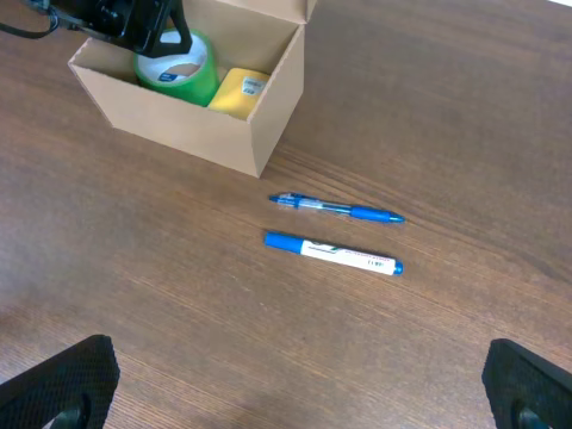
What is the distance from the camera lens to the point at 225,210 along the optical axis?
41.8 cm

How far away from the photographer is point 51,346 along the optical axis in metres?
0.367

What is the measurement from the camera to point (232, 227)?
0.410 meters

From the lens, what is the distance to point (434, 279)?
0.381 m

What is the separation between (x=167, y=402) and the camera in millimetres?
344

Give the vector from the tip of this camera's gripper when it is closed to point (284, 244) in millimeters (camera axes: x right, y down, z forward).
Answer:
(-5, -4, 293)

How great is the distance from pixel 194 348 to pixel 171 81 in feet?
0.917

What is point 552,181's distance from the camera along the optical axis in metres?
0.422

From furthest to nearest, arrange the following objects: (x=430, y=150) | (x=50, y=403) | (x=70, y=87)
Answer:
1. (x=70, y=87)
2. (x=430, y=150)
3. (x=50, y=403)

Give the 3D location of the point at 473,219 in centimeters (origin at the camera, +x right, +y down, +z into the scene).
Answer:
(20.1, 0.6, 40.6)

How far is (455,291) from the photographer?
1.231 feet

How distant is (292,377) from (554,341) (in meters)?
0.250

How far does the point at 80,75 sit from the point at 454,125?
41.2cm

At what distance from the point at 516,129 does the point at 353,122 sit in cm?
19.7

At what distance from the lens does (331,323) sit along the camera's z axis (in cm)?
36.7

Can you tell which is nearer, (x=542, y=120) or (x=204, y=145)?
(x=204, y=145)

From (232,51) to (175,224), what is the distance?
218 millimetres

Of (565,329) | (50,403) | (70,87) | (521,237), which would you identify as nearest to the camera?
(50,403)

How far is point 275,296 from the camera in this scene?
37.9 cm

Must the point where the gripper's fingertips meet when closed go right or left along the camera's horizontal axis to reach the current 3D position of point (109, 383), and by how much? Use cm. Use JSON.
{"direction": "left", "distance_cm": 4.6}

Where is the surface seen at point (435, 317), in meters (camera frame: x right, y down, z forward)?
(0.144, 0.099, 0.366)

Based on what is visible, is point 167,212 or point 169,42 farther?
point 167,212

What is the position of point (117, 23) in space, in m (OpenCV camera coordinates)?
(-0.134, -0.153, 0.311)

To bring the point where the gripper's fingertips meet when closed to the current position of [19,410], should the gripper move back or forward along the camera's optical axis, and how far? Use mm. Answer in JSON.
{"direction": "back", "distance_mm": 29}

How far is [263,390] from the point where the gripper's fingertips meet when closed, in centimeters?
28.0

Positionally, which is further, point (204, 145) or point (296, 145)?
point (296, 145)

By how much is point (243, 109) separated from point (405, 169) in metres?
0.199
